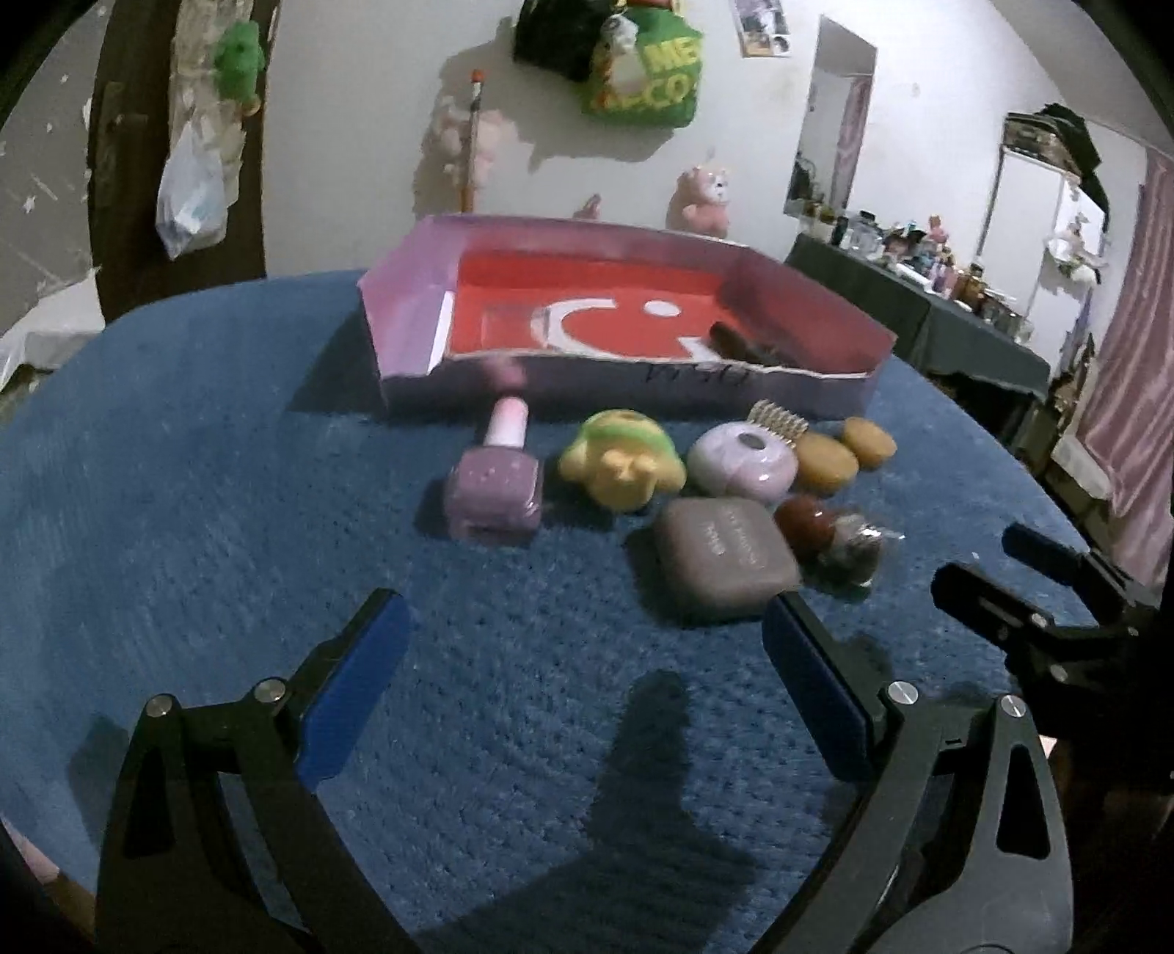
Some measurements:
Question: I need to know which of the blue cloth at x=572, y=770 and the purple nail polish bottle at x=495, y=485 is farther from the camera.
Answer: the purple nail polish bottle

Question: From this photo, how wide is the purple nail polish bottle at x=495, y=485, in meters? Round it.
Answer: 0.03 m

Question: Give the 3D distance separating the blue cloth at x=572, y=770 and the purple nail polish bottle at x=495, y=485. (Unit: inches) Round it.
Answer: 4 in

